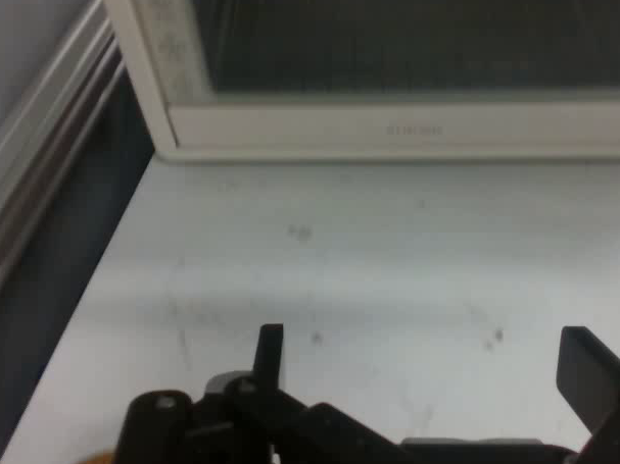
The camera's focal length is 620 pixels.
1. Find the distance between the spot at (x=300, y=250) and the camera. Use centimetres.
Around 48.1 centimetres
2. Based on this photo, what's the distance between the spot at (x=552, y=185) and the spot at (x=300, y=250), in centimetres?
Around 21.4 centimetres
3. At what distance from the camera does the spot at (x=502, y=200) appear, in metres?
Around 0.500 metres
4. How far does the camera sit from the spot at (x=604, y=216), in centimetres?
Around 48.3 centimetres
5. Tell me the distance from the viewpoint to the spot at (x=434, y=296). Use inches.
Around 17.7 inches
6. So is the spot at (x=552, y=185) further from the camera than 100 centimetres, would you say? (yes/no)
No
